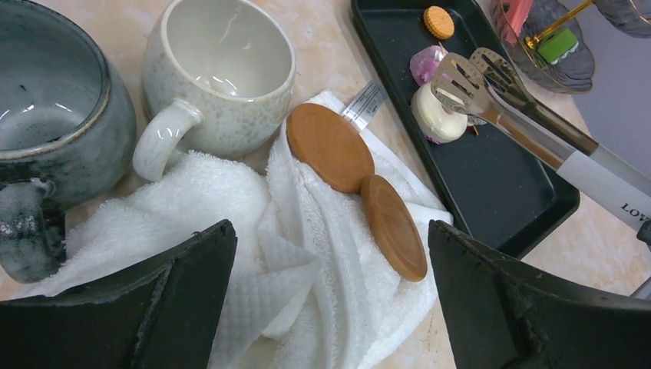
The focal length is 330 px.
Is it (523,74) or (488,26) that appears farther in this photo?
(523,74)

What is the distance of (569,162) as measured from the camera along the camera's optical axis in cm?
22.8

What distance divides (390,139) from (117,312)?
308 mm

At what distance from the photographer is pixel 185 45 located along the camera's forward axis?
0.738 ft

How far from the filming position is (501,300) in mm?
85

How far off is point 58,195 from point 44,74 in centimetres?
8.9

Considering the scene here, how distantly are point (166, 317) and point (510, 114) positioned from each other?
0.265 metres

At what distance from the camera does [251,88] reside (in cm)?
26.1

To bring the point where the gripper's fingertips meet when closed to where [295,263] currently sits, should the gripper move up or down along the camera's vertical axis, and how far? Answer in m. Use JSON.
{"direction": "down", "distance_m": 0.021}

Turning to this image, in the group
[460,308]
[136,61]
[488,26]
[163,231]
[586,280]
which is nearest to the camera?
[460,308]

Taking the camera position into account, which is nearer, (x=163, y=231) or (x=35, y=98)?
(x=163, y=231)

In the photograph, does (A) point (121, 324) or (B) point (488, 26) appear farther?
(B) point (488, 26)

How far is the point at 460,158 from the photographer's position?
1.267 feet

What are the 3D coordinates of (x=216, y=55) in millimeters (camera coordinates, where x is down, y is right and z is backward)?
(-98, -87, -251)

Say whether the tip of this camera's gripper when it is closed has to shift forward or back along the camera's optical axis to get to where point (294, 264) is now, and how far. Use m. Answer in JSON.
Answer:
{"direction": "forward", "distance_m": 0.020}

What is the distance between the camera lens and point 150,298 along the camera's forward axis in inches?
3.11

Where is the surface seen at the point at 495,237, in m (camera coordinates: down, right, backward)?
(0.059, 0.185, -0.370)

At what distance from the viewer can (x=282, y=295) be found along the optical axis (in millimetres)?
154

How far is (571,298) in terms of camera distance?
0.066m

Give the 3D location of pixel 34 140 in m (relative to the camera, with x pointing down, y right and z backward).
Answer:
(-0.027, -0.182, -0.201)

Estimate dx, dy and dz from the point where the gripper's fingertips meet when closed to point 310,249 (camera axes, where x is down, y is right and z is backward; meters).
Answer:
(0.016, -0.011, -0.030)

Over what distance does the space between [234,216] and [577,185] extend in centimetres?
23.0

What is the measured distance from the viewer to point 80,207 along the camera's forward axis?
20.6 centimetres

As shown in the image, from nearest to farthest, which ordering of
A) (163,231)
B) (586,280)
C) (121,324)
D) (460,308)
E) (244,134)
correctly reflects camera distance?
1. (121,324)
2. (460,308)
3. (163,231)
4. (244,134)
5. (586,280)

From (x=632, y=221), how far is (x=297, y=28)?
0.317 m

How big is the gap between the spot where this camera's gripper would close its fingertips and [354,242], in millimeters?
57

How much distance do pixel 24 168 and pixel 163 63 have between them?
0.261ft
